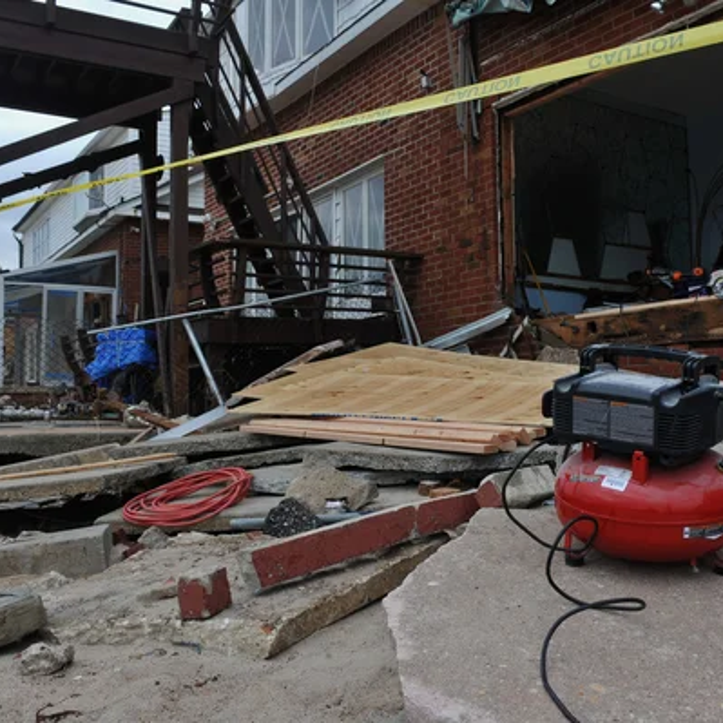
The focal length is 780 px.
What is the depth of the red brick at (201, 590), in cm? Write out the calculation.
Edges: (176, 594), (231, 594)
Actual size ≈ 17.8 cm
Apparent size = 231 - 176 = 55 px
Depth = focal length × actual size / apparent size = 780 × 17.8 / 55 = 252.4 cm
